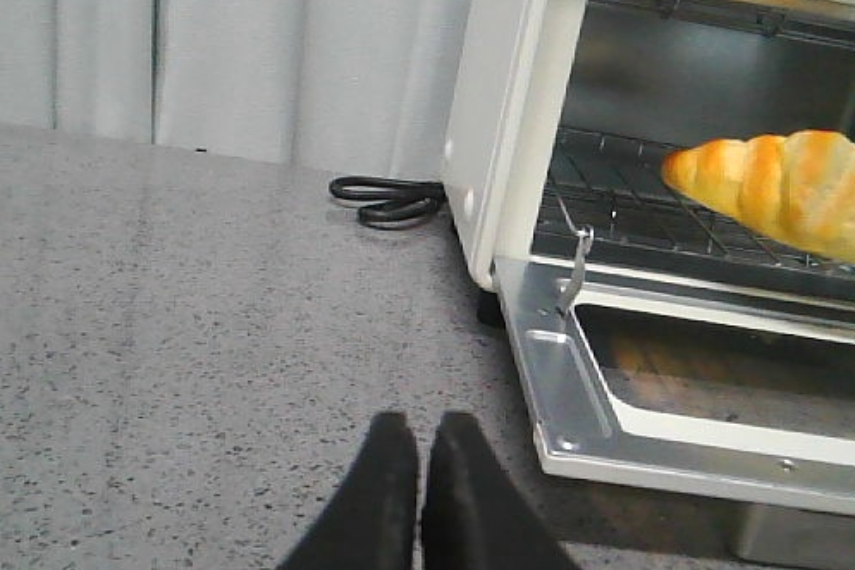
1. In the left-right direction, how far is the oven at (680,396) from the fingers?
The left/right gap between the gripper fingers and the oven at (680,396) measures 121mm to the right.
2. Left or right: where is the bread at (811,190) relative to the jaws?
With respect to the fingers, the bread at (811,190) is located on the right.
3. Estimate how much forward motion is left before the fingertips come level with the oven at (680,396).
Looking down the gripper's axis, the fingertips are behind the oven at (680,396) by 243mm.
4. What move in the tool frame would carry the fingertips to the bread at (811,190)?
Measured from the fingertips in the gripper frame, the bread at (811,190) lies 173mm to the right, 42mm down and 259mm forward.
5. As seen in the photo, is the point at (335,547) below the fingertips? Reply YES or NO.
YES.
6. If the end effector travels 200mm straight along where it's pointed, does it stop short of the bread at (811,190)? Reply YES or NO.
YES
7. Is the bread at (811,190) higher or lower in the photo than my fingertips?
In the photo, the bread at (811,190) appears higher than the fingertips.
